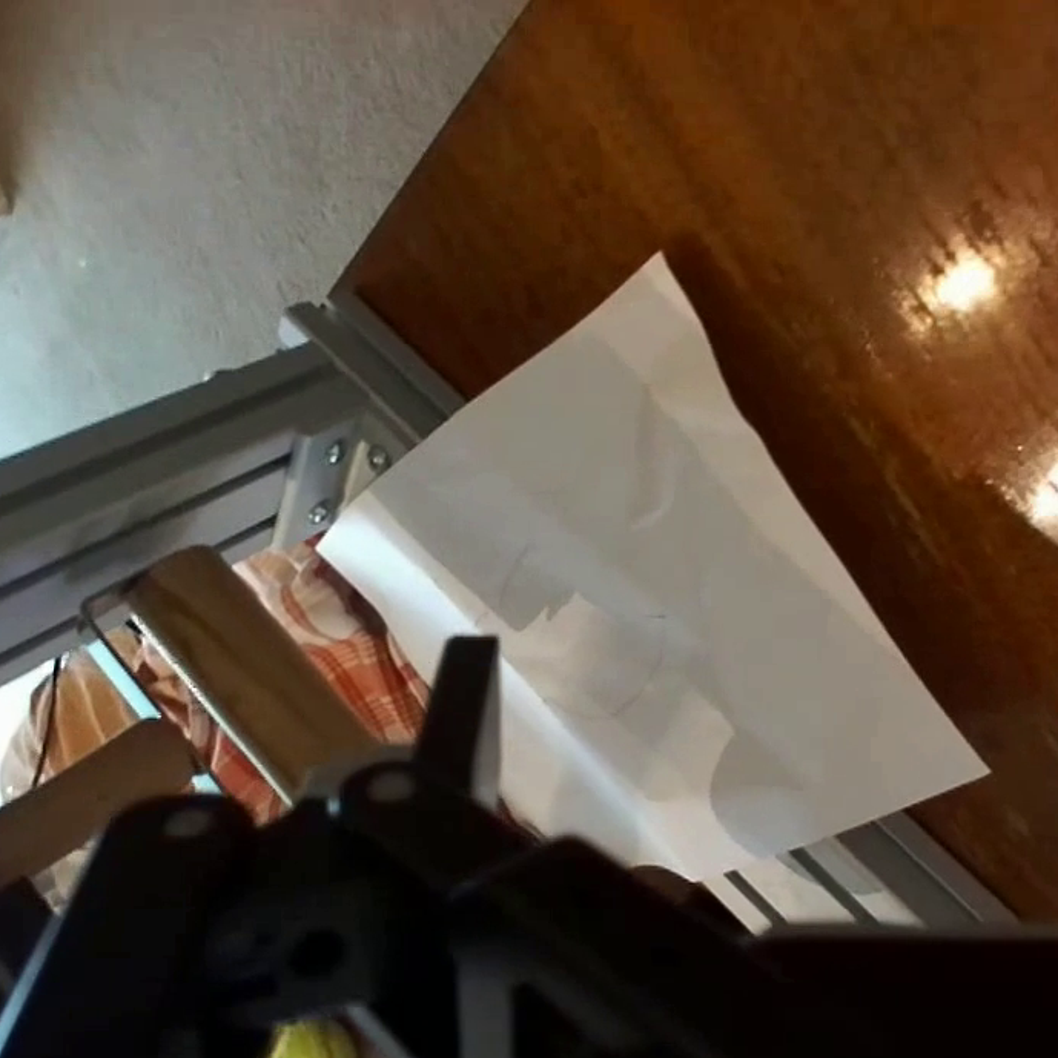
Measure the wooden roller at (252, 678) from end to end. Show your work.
Physical size ≈ 10.0 cm
Edge pixels: (156, 562), (324, 766)
Size in the image = sqrt((324 - 156)^2 + (766 - 562)^2) = 264 px
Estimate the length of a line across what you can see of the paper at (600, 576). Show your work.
Physical size ≈ 21.7 cm
Edge pixels: (485, 394), (775, 853)
Size in the image = sqrt((775 - 485)^2 + (853 - 394)^2) = 543 px
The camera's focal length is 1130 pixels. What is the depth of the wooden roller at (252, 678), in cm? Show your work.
Depth = focal length * physical size / size in the image = 1130 * 10.0 / 264 = 42.8 cm
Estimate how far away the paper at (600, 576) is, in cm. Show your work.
Depth = focal length * physical size / size in the image = 1130 * 21.7 / 543 = 45.2 cm
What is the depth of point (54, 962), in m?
0.090
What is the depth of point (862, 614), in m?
0.390
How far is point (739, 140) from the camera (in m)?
0.378
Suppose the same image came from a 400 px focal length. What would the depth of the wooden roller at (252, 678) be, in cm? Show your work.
Depth = focal length * physical size / size in the image = 400 * 10.0 / 264 = 15.2 cm
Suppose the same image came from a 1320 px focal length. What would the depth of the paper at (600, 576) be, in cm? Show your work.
Depth = focal length * physical size / size in the image = 1320 * 21.7 / 543 = 52.8 cm
